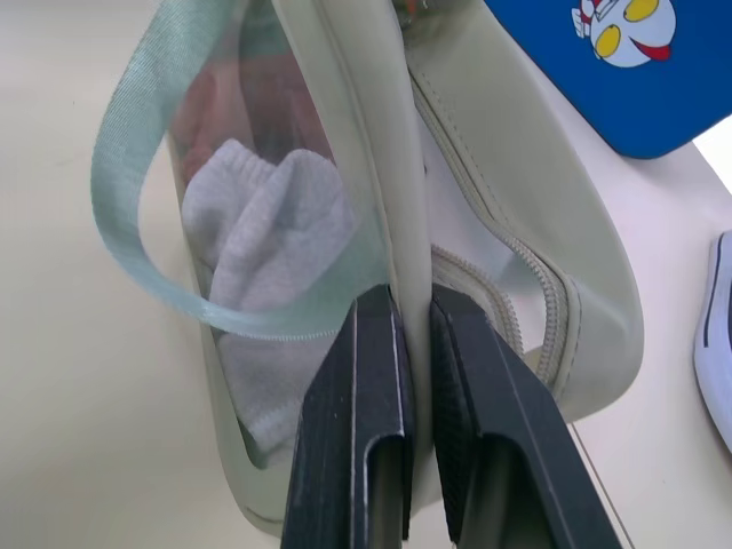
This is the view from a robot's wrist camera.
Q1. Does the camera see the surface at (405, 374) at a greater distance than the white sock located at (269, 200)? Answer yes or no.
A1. no

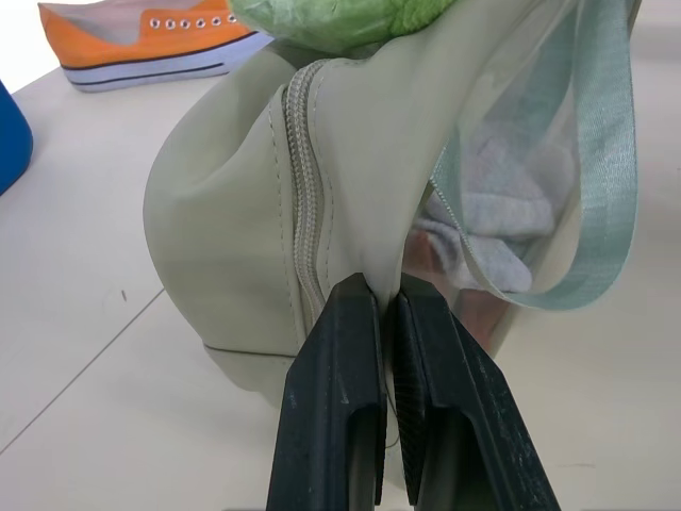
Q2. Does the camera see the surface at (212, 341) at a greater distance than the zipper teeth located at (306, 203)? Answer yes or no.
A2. yes

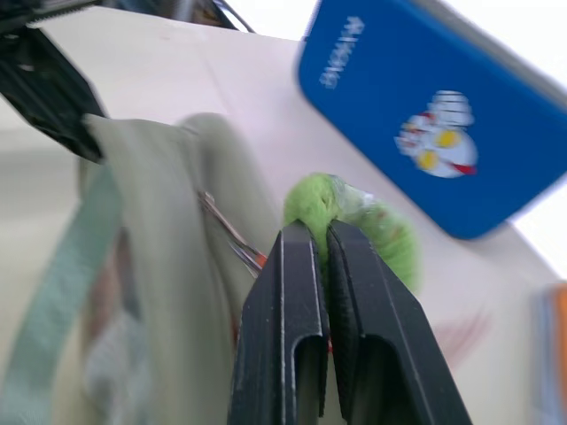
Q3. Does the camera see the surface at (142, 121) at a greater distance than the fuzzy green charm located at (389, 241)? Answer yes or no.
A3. yes

